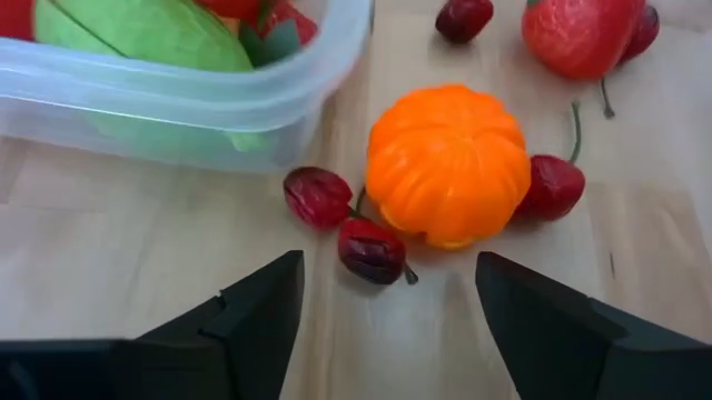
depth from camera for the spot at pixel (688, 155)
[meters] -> Roughly 0.153 meters.
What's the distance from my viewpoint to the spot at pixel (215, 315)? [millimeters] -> Roughly 66 millimeters.
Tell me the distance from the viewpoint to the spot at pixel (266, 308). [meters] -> Roughly 0.074 meters.
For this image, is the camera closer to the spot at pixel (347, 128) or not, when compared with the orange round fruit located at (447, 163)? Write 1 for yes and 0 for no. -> 0
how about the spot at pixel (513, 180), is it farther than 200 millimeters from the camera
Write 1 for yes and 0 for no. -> 0
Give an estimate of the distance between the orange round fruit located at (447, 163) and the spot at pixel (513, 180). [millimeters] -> Roughly 21 millimeters.
